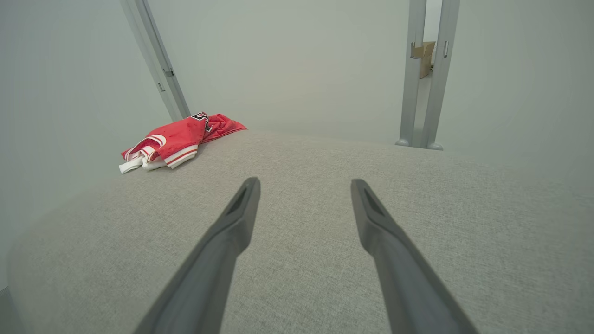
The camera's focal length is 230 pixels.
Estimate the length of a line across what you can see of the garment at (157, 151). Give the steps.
Actual size: about 27.9 cm
Opposite edges: (121, 172), (224, 115)
Size in the image = sqrt((224 - 121)^2 + (172 - 115)^2) = 118 px
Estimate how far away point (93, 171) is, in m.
0.782
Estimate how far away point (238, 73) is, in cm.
86.2
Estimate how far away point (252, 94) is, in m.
0.883
